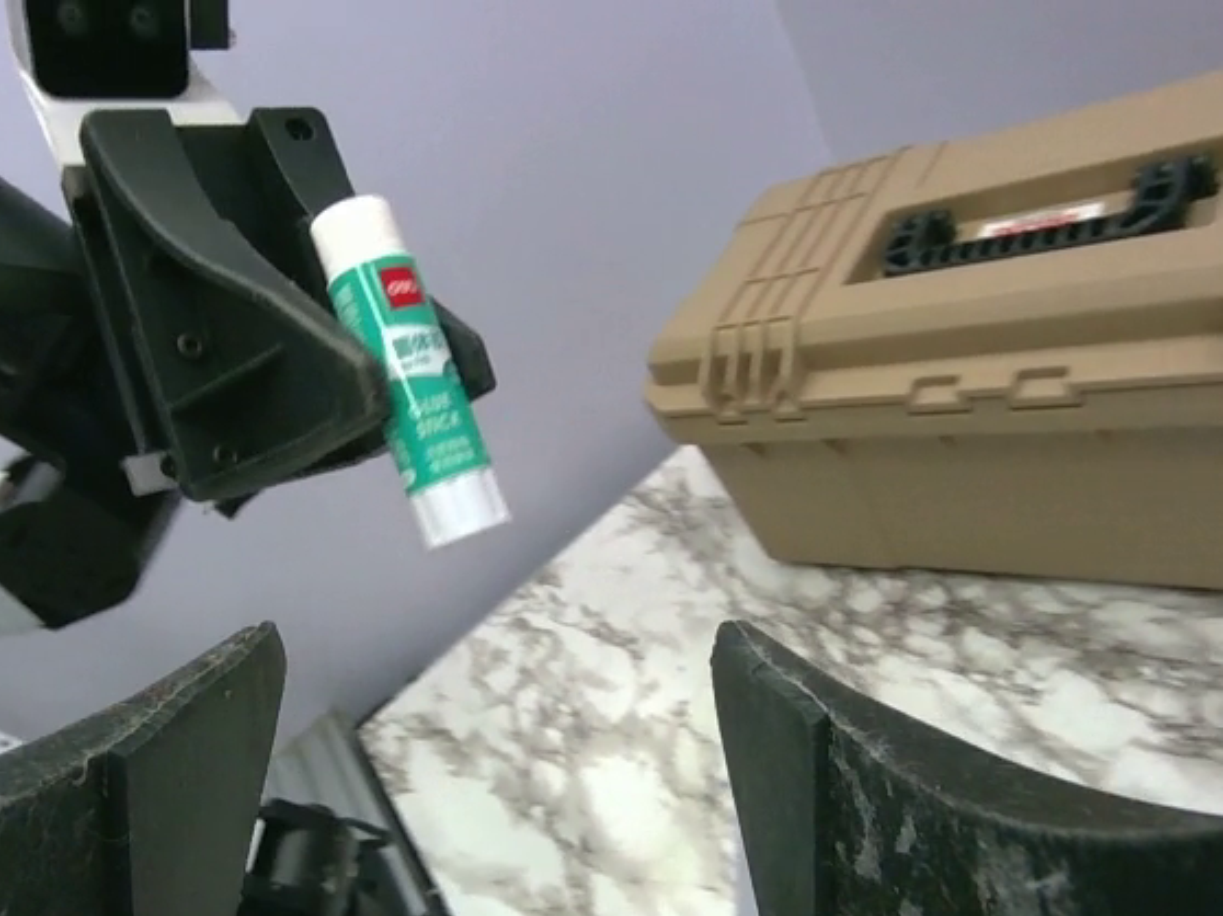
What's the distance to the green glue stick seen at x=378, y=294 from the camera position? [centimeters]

17.1 cm, roughly.

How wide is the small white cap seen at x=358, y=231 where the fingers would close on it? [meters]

Close to 0.017 m.

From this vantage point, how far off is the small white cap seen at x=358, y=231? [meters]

0.171 m.

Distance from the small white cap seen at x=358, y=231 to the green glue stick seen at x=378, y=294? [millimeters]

About 14 mm apart.

